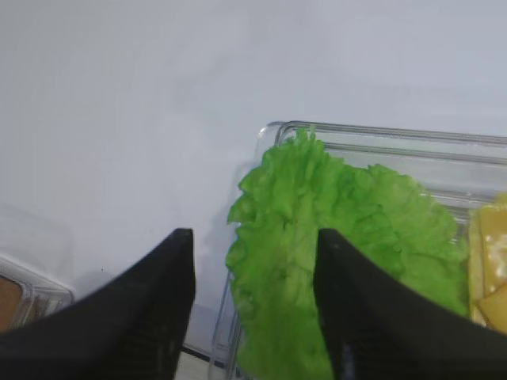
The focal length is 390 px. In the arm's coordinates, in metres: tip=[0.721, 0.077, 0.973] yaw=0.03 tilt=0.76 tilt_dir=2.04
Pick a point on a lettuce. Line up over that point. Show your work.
Lettuce: pixel (303, 190)
Where the gripper would land: (303, 269)
Error right in the picture ≈ 0.001 m
Error up in the picture ≈ 0.037 m
Picture right, in the arm's axes = (cos(yaw), sin(yaw)) = (cos(0.03), sin(0.03)) = (1.000, 0.030)
Picture up, in the arm's axes = (-sin(yaw), cos(yaw)) = (-0.030, 1.000)
Move = error right × picture right + error up × picture up = 0.001 × (1.000, 0.030) + 0.037 × (-0.030, 1.000) = (0.000, 0.037) m
New position = tip + move = (0.721, 0.077) + (0.000, 0.037) = (0.721, 0.114) m
Distance to move = √(0.000² + 0.037²) = 0.037 m
Lined up before moving (within 0.02 m)? 0.037 ≥ 0.02, so no
